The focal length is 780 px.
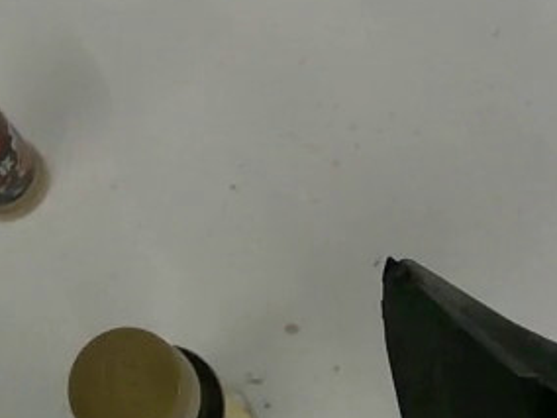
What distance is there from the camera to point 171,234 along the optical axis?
0.349 meters

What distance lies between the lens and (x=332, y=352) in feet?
1.074

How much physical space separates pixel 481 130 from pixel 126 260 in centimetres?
17.1

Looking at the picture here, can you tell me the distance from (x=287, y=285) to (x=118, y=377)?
15.5 centimetres

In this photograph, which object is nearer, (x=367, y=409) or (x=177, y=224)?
(x=367, y=409)

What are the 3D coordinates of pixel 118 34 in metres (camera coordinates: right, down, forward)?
(-0.082, -0.089, 0.387)

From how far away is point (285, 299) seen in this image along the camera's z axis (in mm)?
336

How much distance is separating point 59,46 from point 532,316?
257mm

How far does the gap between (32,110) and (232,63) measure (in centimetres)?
10.2

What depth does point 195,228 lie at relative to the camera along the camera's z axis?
1.144 ft

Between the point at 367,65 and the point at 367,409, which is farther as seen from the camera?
the point at 367,65

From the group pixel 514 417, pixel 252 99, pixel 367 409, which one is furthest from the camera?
pixel 252 99

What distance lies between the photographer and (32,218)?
13.95 inches

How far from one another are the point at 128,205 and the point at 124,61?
77 mm

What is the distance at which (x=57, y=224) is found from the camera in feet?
1.157

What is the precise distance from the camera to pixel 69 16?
0.393m

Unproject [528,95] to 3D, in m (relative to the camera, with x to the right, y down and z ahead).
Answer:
(0.114, -0.052, 0.364)

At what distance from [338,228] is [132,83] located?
4.91 inches

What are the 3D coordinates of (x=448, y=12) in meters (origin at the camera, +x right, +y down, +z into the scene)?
(0.082, -0.096, 0.382)

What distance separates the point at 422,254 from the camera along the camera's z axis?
0.340 meters

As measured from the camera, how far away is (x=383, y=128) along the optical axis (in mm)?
362

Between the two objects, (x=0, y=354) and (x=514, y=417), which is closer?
(x=514, y=417)

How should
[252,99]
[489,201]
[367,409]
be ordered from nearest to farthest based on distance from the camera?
[367,409] < [489,201] < [252,99]
